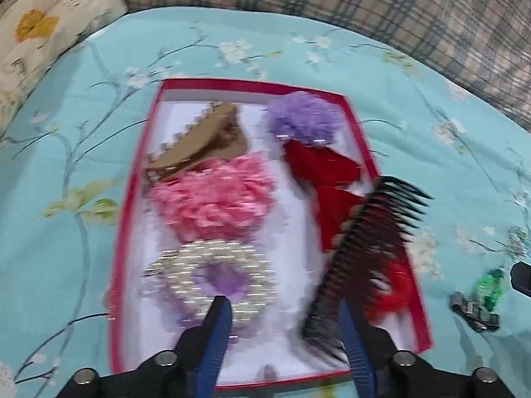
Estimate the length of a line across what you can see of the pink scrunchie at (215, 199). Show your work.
Actual size ≈ 8.3 cm
Opposite edges: (167, 226), (271, 178)
Size in pixels = √((271 − 167)² + (226 − 178)²) = 115 px
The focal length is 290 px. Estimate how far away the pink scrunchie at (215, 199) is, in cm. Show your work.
Distance = focal length × actual size / size in pixels = 290 × 8.3 / 115 = 20.9 cm
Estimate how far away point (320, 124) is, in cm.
26.0
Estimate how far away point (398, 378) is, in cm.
7.0
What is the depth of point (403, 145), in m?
0.337
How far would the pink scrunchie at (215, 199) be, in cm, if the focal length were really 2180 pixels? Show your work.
Distance = focal length × actual size / size in pixels = 2180 × 8.3 / 115 = 157.3 cm
